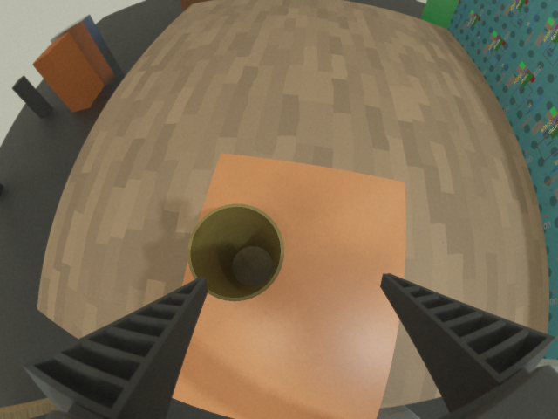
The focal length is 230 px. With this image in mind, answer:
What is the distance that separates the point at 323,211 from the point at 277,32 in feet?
1.720

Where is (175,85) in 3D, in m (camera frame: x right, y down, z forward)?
(-0.235, -0.283, 0.439)

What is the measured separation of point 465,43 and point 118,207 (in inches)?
46.72

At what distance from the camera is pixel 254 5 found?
60.3 centimetres

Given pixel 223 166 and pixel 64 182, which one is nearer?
pixel 223 166

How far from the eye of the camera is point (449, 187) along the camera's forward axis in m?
0.329

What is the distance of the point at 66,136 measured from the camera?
1.369 meters

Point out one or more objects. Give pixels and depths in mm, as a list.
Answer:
- cup (236, 251): 296 mm

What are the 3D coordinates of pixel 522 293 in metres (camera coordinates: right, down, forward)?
(0.473, 0.163, 0.247)

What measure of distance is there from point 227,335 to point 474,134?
0.617m

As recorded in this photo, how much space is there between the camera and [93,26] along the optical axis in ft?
3.276

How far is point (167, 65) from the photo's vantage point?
18.78 inches

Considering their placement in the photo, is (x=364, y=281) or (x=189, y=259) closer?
(x=189, y=259)

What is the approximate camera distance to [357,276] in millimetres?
288

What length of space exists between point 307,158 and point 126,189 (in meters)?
0.315

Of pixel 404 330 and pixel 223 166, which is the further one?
pixel 223 166

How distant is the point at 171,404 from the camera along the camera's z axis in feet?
2.408

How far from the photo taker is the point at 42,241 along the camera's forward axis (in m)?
1.034
